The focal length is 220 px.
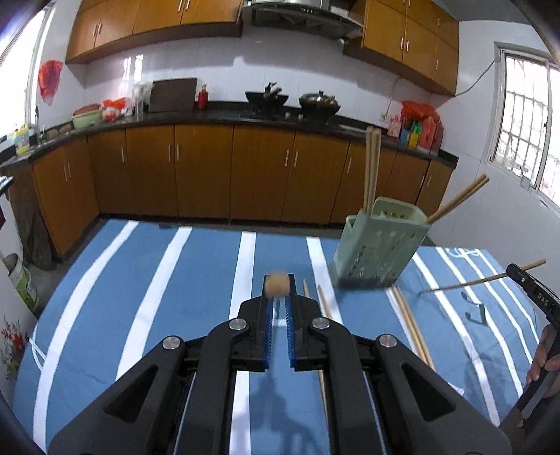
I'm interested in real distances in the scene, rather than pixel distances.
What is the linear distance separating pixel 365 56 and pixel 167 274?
2.01 m

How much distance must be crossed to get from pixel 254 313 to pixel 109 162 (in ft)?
5.48

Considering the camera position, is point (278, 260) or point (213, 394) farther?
point (278, 260)

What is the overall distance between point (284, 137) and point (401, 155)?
0.91 meters

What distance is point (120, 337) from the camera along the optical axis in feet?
0.64

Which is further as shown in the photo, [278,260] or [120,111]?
[120,111]

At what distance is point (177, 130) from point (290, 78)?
103.9 cm

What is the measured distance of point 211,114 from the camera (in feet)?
4.27

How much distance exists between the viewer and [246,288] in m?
0.32

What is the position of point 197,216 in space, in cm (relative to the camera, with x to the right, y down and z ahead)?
(-59.7, -7.5, 149.5)

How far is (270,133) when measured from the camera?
4.063ft

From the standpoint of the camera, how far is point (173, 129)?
112.3 centimetres

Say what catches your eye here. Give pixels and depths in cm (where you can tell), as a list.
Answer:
- pale green perforated utensil holder (376, 245): 29.3 cm
- chopstick (277, 284)

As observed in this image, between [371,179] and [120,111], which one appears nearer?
[371,179]

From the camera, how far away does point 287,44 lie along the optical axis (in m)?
1.33

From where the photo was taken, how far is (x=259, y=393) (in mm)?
184

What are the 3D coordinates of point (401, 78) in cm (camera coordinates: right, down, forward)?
(122.5, -148.4, 151.5)

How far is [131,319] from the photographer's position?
224 millimetres
